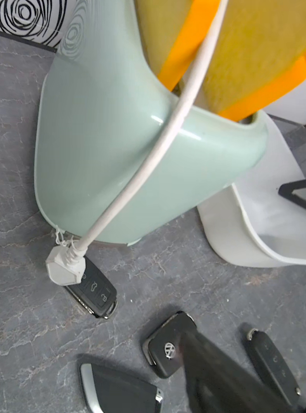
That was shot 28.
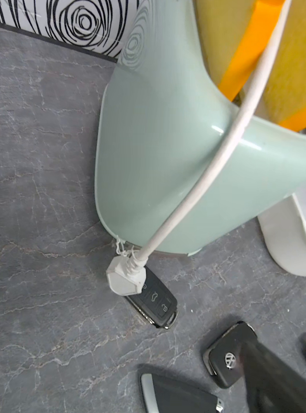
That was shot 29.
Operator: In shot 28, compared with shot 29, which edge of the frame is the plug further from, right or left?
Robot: right
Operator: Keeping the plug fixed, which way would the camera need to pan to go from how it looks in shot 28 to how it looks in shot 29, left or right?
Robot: left
